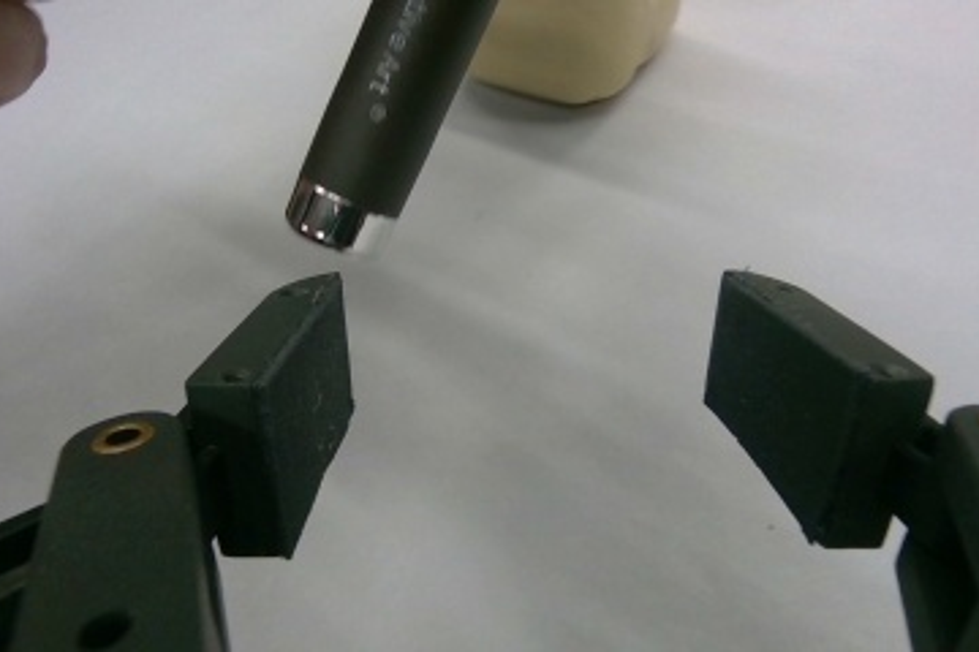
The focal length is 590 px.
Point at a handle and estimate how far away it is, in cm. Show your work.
Location: (390, 110)
Opposite edges: (334, 89), (433, 134)
Apparent size = sqrt((433 - 334)^2 + (134 - 89)^2) = 109 px
Physical size ≈ 1.8 cm
Distance from the camera = focal length * physical size / apparent size = 590 * 1.8 / 109 = 9.7 cm
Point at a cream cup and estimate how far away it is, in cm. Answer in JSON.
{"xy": [572, 47], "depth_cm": 21.8}
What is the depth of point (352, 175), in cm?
9.9
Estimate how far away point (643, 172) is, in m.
0.220
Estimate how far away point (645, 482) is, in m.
0.153
